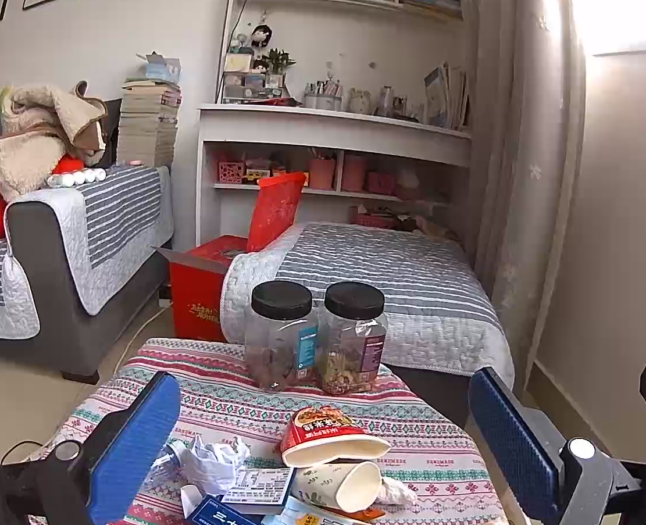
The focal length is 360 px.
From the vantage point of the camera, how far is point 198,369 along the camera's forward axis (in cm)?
56.6

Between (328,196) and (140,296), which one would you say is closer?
(140,296)

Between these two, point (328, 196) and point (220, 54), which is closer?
point (220, 54)

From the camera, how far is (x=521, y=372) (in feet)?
2.702

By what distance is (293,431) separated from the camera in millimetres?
389

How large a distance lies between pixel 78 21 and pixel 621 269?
87.74 inches

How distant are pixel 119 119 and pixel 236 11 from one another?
24.51 inches

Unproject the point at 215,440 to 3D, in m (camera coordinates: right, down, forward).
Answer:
(-0.146, 0.240, 0.426)

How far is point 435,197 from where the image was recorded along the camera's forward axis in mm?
1418

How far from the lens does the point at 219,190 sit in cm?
137.5

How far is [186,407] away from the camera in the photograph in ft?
1.582

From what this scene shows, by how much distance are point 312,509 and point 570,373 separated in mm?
872

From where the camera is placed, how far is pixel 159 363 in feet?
1.857

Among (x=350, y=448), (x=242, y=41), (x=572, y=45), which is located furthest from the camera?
(x=242, y=41)

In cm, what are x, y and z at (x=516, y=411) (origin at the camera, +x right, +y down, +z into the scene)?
(5.3, 4.0, 8.1)

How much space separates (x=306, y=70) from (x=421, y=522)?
4.963 feet

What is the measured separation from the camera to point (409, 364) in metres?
0.649

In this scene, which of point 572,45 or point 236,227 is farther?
point 236,227

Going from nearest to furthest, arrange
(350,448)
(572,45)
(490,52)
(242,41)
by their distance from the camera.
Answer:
(350,448) < (572,45) < (490,52) < (242,41)

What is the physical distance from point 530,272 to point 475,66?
770 mm

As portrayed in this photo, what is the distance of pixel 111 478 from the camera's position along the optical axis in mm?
63

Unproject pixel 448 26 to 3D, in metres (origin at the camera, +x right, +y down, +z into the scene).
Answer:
(0.557, -1.060, 1.277)

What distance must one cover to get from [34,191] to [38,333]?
37.3 cm
